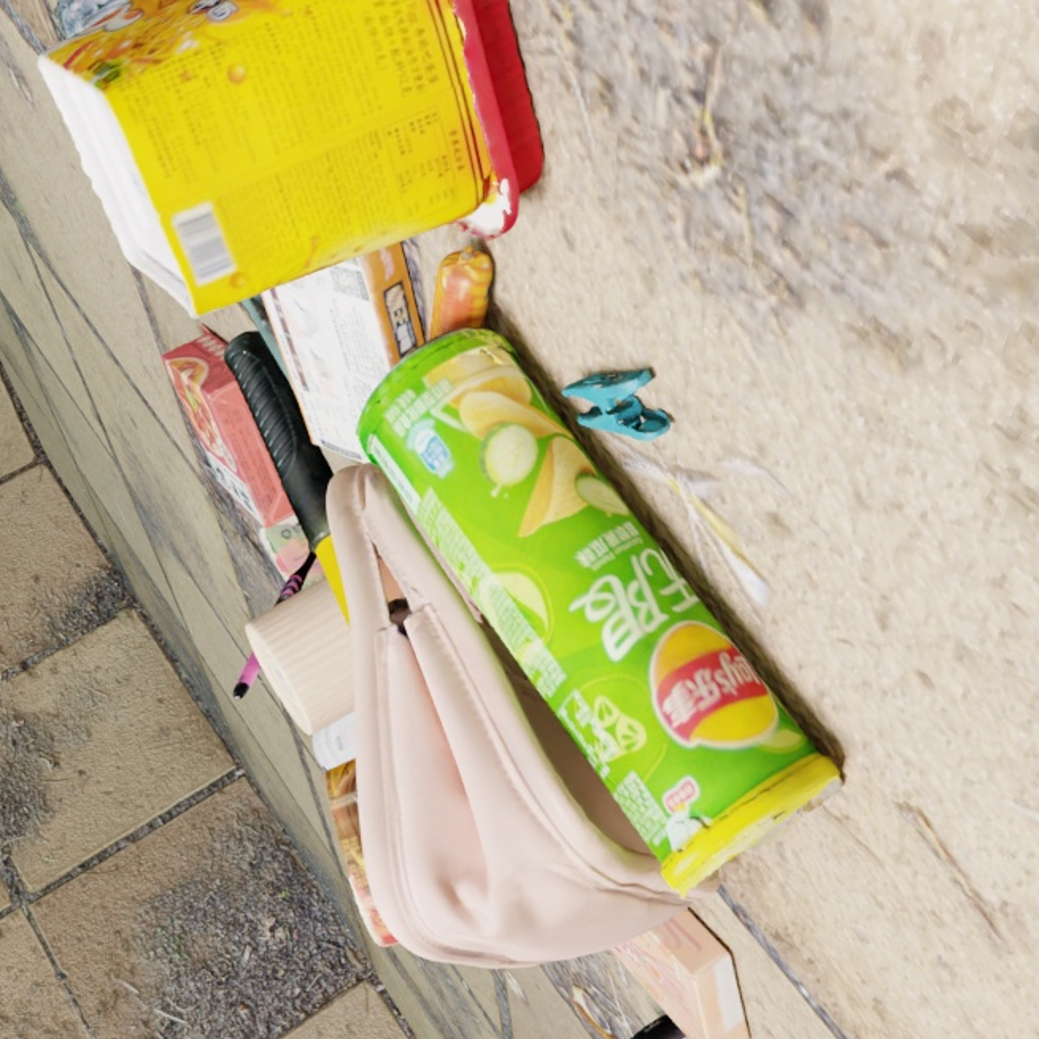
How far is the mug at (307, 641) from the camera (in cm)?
90.1
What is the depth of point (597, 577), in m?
0.501
